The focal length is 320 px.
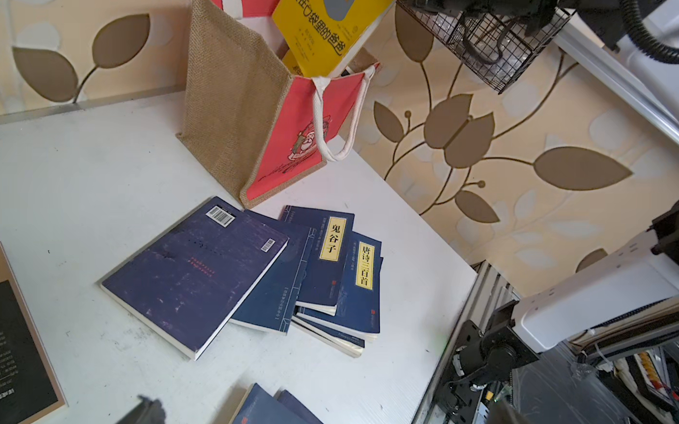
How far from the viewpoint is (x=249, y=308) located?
431 millimetres

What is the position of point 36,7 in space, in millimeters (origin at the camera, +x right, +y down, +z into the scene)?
(-413, -259, 438)

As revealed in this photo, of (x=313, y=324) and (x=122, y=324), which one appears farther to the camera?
(x=313, y=324)

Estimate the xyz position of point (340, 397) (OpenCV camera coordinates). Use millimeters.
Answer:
(1, 245, 440)

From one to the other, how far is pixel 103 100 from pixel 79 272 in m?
0.339

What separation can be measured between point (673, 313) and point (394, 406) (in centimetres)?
58.2

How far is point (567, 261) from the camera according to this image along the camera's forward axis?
714mm

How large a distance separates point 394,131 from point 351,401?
0.600 metres

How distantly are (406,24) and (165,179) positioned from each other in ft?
1.903

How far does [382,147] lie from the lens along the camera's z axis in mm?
864

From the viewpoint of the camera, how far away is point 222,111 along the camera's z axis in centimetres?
52.7

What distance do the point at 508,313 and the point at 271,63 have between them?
484 mm

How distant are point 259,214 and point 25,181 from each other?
12.46 inches

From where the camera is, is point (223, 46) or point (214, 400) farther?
point (223, 46)

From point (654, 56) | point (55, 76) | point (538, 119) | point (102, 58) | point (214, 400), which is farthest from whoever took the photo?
point (538, 119)

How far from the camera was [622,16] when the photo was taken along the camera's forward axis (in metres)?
0.309

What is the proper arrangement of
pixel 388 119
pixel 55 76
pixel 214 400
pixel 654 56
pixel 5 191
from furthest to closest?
pixel 388 119, pixel 55 76, pixel 5 191, pixel 214 400, pixel 654 56

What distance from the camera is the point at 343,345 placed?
1.545 ft

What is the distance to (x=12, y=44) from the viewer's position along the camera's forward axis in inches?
17.36

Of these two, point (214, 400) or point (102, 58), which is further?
point (102, 58)

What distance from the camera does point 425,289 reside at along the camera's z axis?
0.648 metres

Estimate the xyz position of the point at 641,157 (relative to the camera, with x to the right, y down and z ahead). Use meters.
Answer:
(0.524, -0.086, 0.595)

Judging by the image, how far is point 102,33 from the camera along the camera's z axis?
52.0cm
